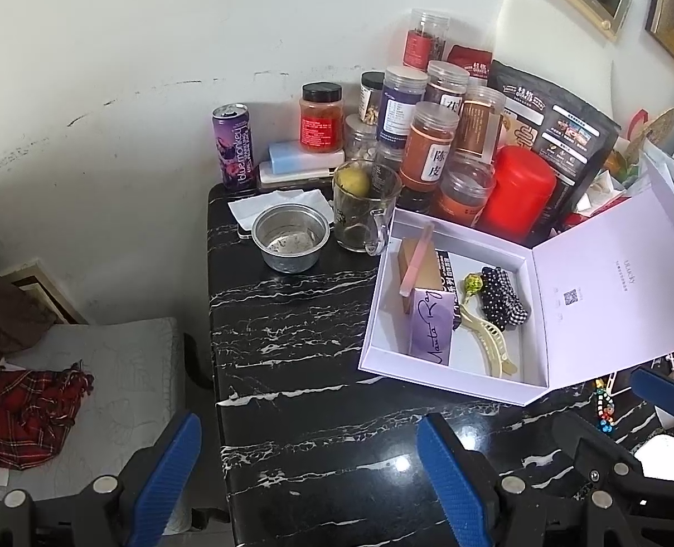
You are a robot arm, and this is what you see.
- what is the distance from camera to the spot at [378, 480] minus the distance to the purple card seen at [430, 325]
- Approx. -2.9 in.
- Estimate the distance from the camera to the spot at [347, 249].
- Approx. 19.4 in.
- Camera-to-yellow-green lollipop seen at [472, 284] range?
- Approx. 17.6 in.
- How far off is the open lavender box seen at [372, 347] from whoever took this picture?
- Approx. 13.4 in.
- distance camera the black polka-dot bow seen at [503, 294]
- Approx. 17.4 in.
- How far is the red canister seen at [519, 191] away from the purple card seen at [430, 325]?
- Approx. 10.1 in.
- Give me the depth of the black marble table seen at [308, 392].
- Approx. 14.1 in.
